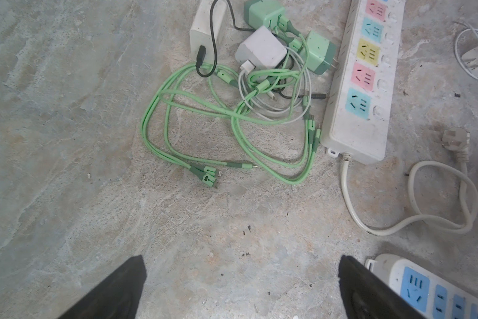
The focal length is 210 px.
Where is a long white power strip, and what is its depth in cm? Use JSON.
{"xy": [354, 129], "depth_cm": 26.6}
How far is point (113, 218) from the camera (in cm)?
22.2
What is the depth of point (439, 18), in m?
0.398
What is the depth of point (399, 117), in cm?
32.3
